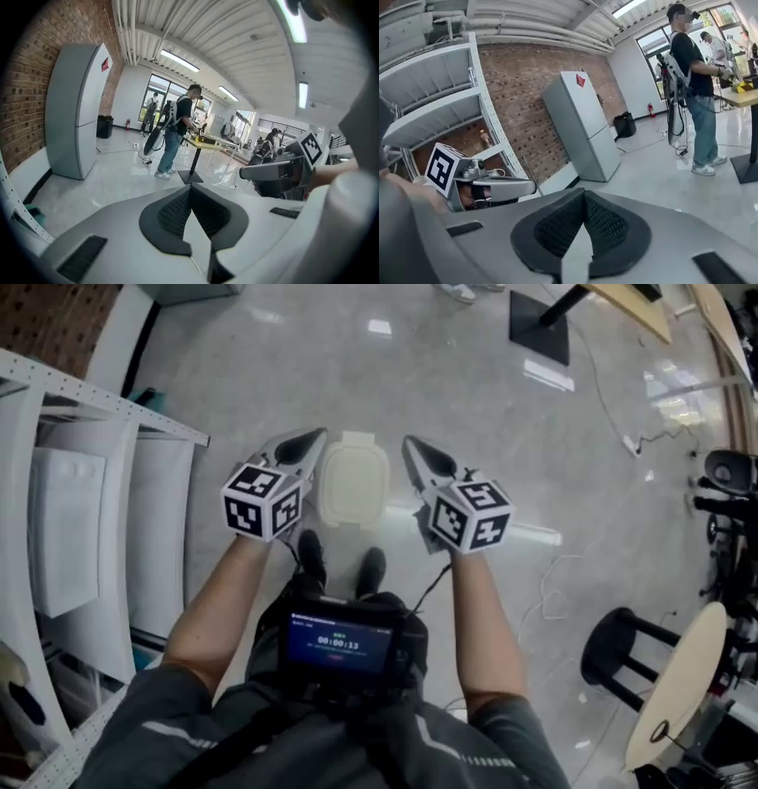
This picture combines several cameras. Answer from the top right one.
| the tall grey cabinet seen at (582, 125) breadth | 69.6 cm |
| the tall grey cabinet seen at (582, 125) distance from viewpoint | 132.4 cm |
